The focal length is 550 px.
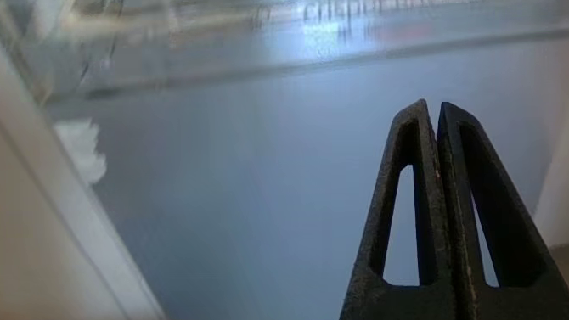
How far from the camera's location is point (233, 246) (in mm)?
817

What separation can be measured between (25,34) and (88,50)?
0.039m

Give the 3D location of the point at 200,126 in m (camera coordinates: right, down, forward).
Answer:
(-0.091, -0.039, 0.649)

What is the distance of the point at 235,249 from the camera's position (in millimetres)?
822

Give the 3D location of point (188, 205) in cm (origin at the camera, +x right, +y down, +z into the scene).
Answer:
(-11.8, 5.8, 74.2)

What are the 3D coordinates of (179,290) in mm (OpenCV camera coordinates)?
(-152, 195, 877)

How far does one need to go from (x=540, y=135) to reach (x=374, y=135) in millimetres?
247

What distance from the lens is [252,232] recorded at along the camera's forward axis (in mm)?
800

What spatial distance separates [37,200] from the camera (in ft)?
2.711

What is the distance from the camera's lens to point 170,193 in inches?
28.42

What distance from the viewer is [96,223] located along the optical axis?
867mm

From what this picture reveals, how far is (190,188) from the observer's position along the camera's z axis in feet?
2.359

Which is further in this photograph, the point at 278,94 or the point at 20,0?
the point at 278,94

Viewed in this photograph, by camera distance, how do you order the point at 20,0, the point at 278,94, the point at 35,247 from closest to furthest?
the point at 20,0
the point at 278,94
the point at 35,247

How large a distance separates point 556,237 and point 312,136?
26.81 inches

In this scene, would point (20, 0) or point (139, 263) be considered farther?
point (139, 263)

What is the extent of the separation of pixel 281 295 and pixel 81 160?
412 millimetres

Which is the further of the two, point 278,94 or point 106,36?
point 278,94

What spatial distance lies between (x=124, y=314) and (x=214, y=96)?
1.906 ft

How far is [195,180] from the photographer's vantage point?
709mm

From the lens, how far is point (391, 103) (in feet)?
2.126

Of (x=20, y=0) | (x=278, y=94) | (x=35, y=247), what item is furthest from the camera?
(x=35, y=247)

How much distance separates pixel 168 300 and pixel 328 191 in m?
0.318
